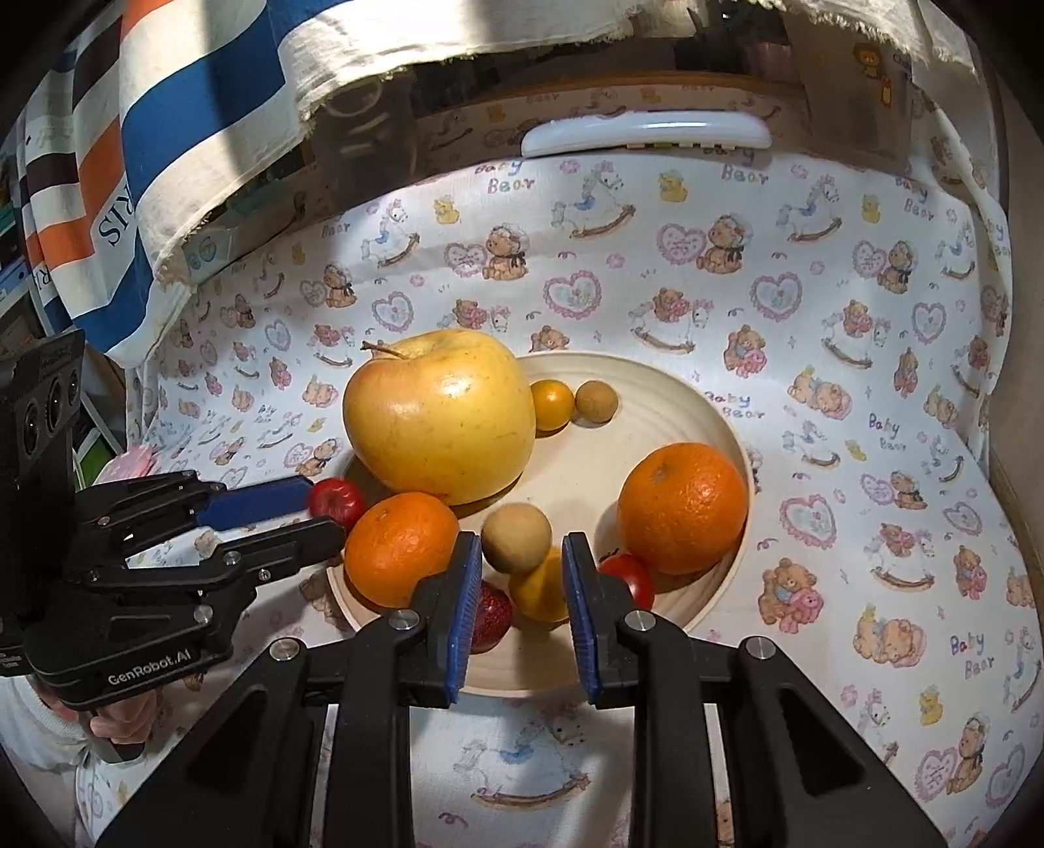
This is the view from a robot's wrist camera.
Question: I'm curious how wide the large yellow apple at (440,419) is. Report lengths in millimetres. Tell me briefly.
Answer: That'd be about 85 millimeters.

Question: The cream plate at (574,475) is how far from the camera? Report lengths in millimetres. Tell me briefly.
Answer: Maybe 196 millimeters.

Question: When you look at this photo, can you tell me which of the two, the large yellow apple at (440,419) or the red fruit at (625,566), is positioned farther away from the camera that took it? Tell me briefly.
Answer: The more distant is the large yellow apple.

